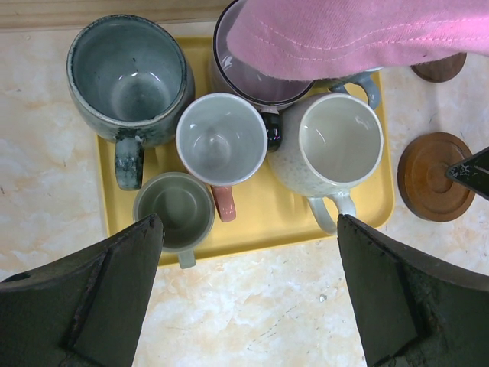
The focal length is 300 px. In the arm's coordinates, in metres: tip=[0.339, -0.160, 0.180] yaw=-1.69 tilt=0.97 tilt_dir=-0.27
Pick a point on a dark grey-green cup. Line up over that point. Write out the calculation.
Dark grey-green cup: pixel (131, 83)
Going straight down, the gripper lands at: (226, 217)
Gap right in the image ≈ -0.086 m
Gap up in the image ≈ 0.126 m
Image right, in the arm's axes = (cos(yaw), sin(yaw)) = (cos(-1.69), sin(-1.69)) = (-0.119, -0.993)
Image up, in the arm's axes = (-sin(yaw), cos(yaw)) = (0.993, -0.119)
Move = gap right · image right + gap up · image up = -0.086 · (-0.119, -0.993) + 0.126 · (0.993, -0.119) = (0.135, 0.070) m
New position = tip + move = (0.339, -0.160) + (0.135, 0.070) = (0.474, -0.090) m
Length of the move = √(0.135² + 0.070²) = 0.152 m
Lined up before moving (within 0.02 m)? 0.152 ≥ 0.02, so no
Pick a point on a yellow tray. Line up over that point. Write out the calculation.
Yellow tray: pixel (276, 217)
Going straight down, the gripper lands at: (226, 217)
Gap right in the image ≈ 0.062 m
Gap up in the image ≈ -0.003 m
Image right, in the arm's axes = (cos(yaw), sin(yaw)) = (cos(-1.69), sin(-1.69)) = (-0.119, -0.993)
Image up, in the arm's axes = (-sin(yaw), cos(yaw)) = (0.993, -0.119)
Move = gap right · image right + gap up · image up = 0.062 · (-0.119, -0.993) + (-0.003) · (0.993, -0.119) = (-0.010, -0.061) m
New position = tip + move = (0.339, -0.160) + (-0.010, -0.061) = (0.329, -0.221) m
Length of the move = √((-0.010)² + (-0.061)²) = 0.062 m
Lined up before moving (within 0.02 m)? 0.062 ≥ 0.02, so no
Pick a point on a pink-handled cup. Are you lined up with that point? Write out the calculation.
Pink-handled cup: pixel (221, 133)
Going straight down, the gripper lands at: (226, 217)
Gap right in the image ≈ 0.001 m
Gap up in the image ≈ 0.081 m
Image right, in the arm's axes = (cos(yaw), sin(yaw)) = (cos(-1.69), sin(-1.69)) = (-0.119, -0.993)
Image up, in the arm's axes = (-sin(yaw), cos(yaw)) = (0.993, -0.119)
Move = gap right · image right + gap up · image up = 0.001 · (-0.119, -0.993) + 0.081 · (0.993, -0.119) = (0.080, -0.011) m
New position = tip + move = (0.339, -0.160) + (0.080, -0.011) = (0.419, -0.171) m
Length of the move = √(0.080² + (-0.011)²) = 0.081 m
Lined up (within 0.02 m)? 0.081 ≥ 0.02, so no
